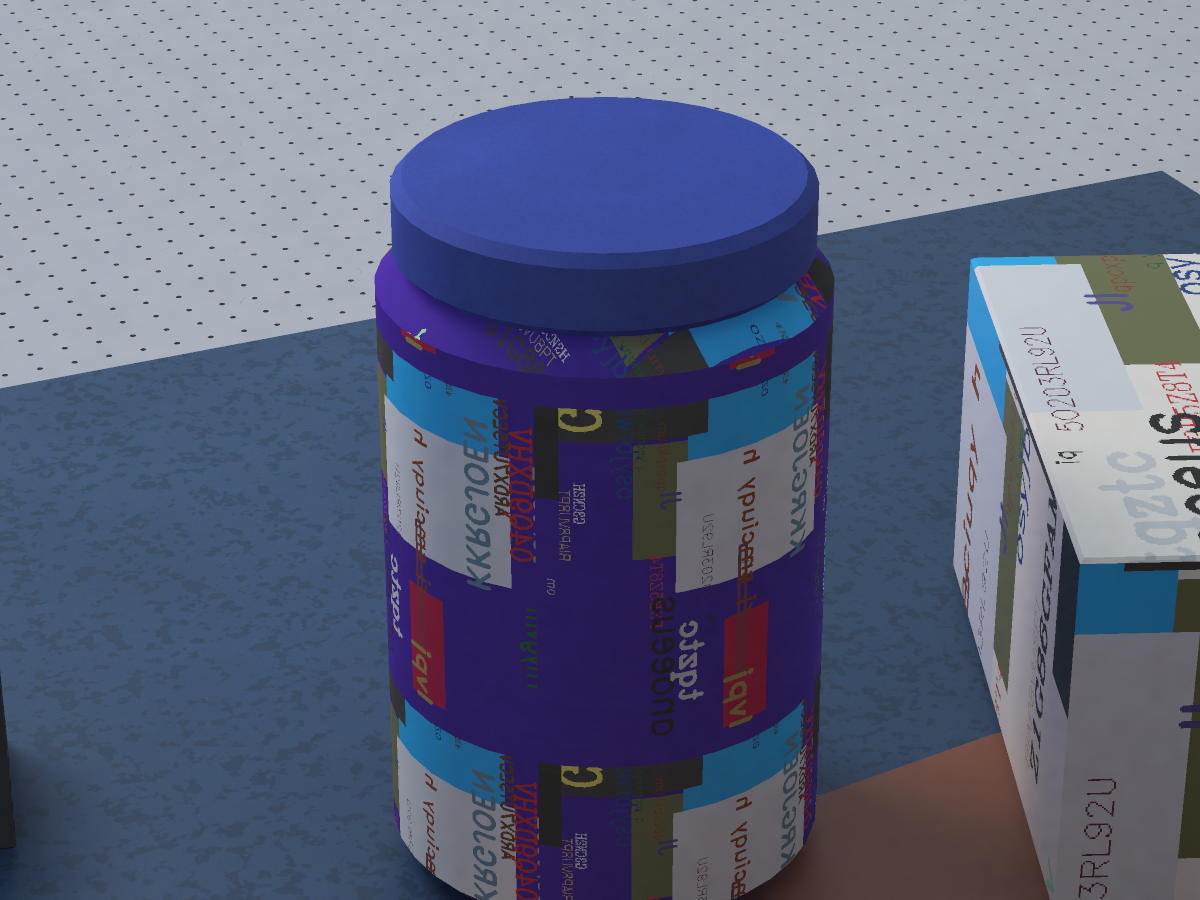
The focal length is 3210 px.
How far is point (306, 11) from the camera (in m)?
3.396
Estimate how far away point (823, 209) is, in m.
2.922
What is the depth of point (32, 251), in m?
2.841
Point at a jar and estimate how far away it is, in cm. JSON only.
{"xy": [604, 499], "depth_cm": 53.4}
